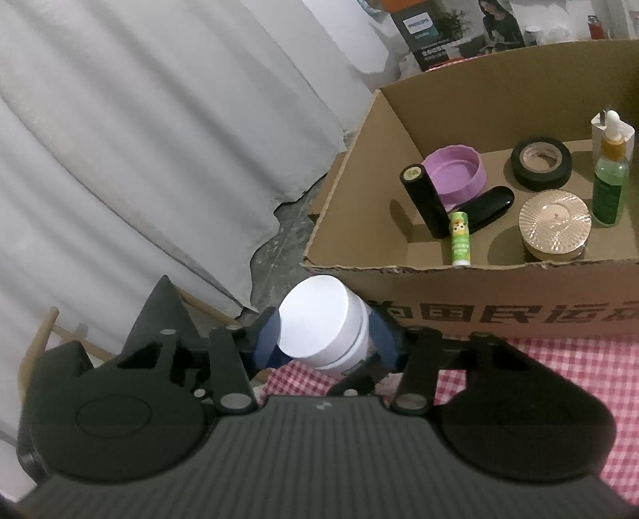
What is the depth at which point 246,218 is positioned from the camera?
1.26 meters

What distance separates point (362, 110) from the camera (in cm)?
142.1

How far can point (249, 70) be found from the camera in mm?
1105

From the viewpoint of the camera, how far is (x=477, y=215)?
24.4 cm

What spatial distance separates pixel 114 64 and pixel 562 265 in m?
1.27

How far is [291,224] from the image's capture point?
4.421 feet

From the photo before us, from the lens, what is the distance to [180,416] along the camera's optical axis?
0.05 m

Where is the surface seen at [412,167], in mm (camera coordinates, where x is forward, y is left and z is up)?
(231, -72, 63)

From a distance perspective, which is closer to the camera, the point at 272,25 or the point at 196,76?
the point at 196,76

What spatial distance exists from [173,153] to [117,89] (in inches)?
14.04

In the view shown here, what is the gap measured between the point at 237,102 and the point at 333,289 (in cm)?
118.7

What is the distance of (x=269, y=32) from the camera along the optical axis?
1.15 meters

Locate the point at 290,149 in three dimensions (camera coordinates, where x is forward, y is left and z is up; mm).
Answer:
(1312, 156, 437)

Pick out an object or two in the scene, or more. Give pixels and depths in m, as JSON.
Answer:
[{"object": "purple lid", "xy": [455, 172], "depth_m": 0.294}, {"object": "tape roll", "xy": [541, 160], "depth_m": 0.235}, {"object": "box", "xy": [479, 311], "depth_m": 0.152}, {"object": "gold tin", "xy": [555, 224], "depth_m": 0.161}, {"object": "black cylinder", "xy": [425, 200], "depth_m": 0.236}, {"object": "green tube", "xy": [459, 238], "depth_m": 0.234}]

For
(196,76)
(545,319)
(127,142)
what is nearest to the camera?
(545,319)

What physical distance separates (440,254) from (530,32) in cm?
167.1

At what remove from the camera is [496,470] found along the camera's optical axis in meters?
0.03

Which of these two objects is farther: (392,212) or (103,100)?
(103,100)
